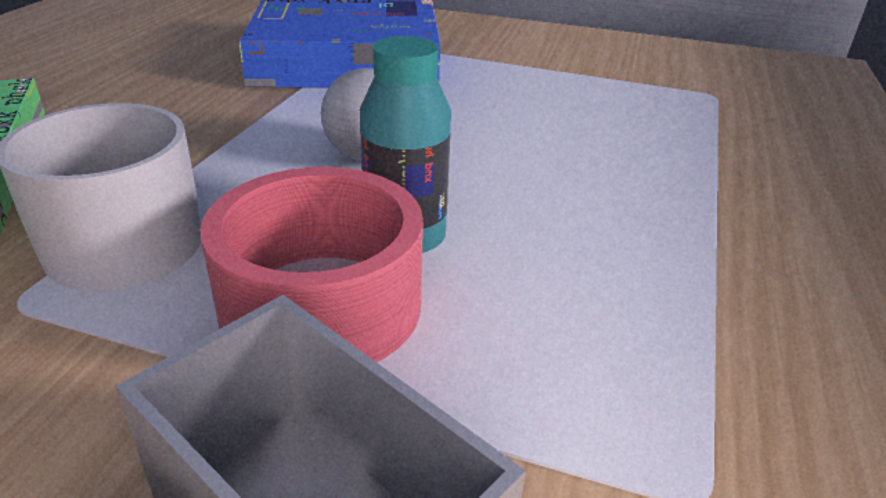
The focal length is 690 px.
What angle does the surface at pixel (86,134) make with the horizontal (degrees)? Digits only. 90
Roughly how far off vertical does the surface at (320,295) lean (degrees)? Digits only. 0
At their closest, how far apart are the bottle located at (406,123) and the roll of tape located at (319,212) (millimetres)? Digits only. 5
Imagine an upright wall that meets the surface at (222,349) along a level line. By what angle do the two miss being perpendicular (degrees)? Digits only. 90
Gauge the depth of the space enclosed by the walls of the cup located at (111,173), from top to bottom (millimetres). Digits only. 54
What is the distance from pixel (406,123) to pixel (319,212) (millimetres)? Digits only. 62
